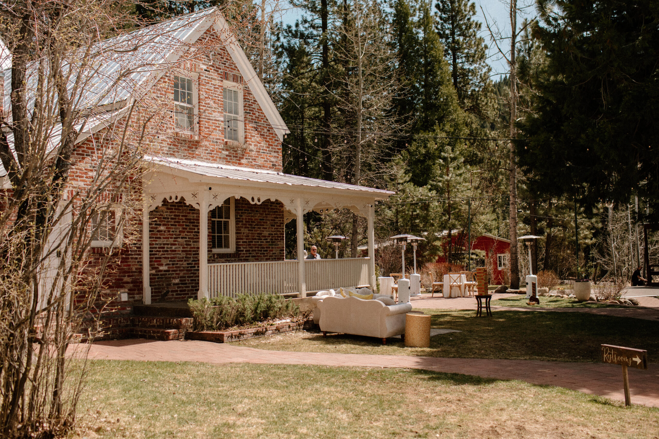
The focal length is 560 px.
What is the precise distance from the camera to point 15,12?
6.58 m

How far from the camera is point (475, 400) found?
21.3 ft

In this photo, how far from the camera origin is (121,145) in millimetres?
4805

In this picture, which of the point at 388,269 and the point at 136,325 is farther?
the point at 388,269

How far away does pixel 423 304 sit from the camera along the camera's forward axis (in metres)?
19.3

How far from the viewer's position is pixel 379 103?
27922 millimetres

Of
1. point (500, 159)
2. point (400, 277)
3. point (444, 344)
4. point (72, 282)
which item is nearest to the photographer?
point (72, 282)

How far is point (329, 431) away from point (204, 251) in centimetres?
688

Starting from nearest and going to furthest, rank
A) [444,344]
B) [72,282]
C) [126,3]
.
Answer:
[72,282], [126,3], [444,344]

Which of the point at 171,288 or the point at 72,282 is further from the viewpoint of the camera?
the point at 171,288

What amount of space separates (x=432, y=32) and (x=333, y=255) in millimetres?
17032

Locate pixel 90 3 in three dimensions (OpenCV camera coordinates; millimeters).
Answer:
(-2550, -2301, 5984)

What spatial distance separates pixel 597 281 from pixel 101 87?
101 feet

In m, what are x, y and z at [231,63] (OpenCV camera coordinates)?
(-2.65, -4.24, 15.24)

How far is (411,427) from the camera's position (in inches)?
218

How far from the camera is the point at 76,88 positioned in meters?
5.28

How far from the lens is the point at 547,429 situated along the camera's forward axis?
5453 millimetres

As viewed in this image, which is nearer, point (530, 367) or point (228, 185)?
point (530, 367)

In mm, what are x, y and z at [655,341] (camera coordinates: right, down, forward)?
(6348, 2385, 10953)

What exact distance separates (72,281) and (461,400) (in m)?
4.38

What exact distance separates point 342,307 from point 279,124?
6.85 metres

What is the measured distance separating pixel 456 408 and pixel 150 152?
4.27m

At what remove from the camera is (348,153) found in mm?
28750
